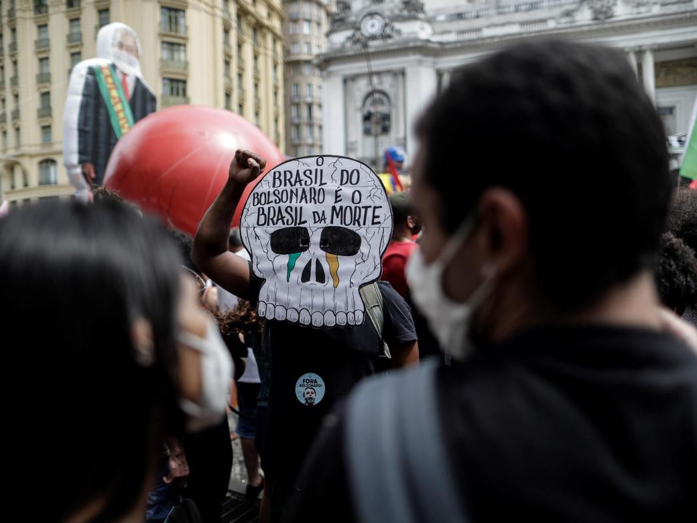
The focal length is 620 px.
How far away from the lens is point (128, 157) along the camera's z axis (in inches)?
236

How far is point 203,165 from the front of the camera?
5749 mm

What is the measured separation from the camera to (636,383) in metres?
0.79

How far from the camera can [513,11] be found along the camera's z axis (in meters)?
43.5

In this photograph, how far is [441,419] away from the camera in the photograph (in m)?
0.79

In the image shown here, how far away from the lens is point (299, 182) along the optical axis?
269 centimetres

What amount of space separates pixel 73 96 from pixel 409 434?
8.02 metres

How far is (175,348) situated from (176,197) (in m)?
5.06

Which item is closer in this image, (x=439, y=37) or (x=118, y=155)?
(x=118, y=155)

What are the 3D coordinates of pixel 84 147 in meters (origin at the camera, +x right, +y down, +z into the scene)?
(-3.28, -1.41, 7.62)

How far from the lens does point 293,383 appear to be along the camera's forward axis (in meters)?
2.61

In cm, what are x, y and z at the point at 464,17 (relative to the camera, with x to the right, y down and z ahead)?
(838, -1766, 4468)

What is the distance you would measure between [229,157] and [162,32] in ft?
98.0

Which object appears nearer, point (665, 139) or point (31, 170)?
point (665, 139)

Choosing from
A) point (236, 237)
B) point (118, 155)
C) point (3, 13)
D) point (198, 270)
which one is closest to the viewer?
point (198, 270)

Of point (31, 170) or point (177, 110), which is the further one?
point (31, 170)

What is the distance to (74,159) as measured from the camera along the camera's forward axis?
744 centimetres

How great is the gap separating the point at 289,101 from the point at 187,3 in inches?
1153

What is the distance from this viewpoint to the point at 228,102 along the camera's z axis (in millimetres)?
36899

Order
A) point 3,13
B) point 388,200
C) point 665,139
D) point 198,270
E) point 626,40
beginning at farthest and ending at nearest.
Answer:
point 626,40 → point 3,13 → point 198,270 → point 388,200 → point 665,139

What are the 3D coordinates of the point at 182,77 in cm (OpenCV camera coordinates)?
(-894, -991, 3304)

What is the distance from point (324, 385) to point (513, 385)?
185 cm

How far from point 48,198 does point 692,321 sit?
2416 mm
